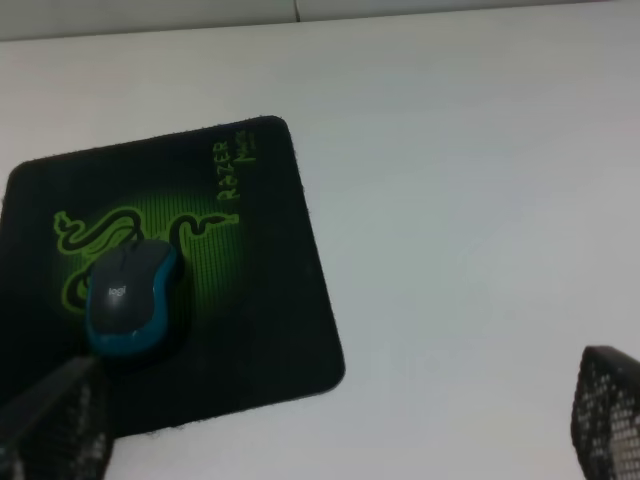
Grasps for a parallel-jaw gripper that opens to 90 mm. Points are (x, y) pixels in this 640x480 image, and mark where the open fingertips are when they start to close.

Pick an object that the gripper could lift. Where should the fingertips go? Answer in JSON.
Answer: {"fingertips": [[76, 313], [197, 286]]}

